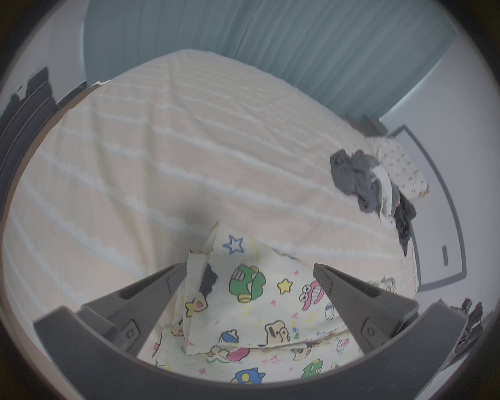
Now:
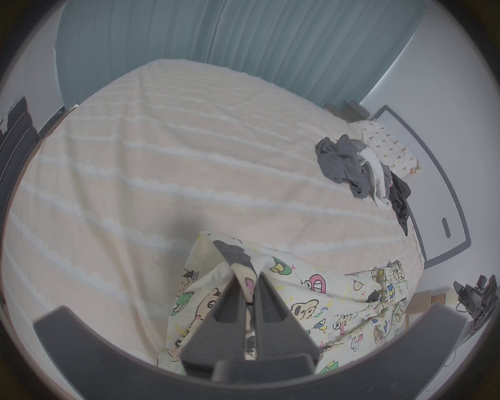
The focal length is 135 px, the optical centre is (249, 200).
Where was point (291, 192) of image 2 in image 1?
[303, 197]
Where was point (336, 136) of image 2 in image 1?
[351, 149]
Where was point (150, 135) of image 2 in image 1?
[178, 124]
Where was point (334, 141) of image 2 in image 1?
[349, 155]
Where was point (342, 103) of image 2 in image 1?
[361, 117]
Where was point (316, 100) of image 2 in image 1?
[336, 109]
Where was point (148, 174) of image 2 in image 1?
[174, 161]
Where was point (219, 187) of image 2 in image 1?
[239, 183]
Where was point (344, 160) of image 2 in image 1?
[356, 174]
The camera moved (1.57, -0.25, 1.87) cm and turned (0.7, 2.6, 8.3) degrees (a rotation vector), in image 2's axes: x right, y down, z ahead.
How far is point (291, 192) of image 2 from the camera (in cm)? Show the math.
Match in image 1: (303, 197)
Lens distortion: small
Corrected for the turn = (303, 197) rotated by (-0.7, -2.6, -8.3) degrees = (295, 191)
Shift in x = 295 - 291 = 4 px, too small to triangulate
Depth by eye ~ 26.0 cm
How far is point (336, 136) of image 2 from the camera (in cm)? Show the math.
Match in image 1: (351, 149)
Lens distortion: too large to triangulate
Depth by eye ~ 60.9 cm
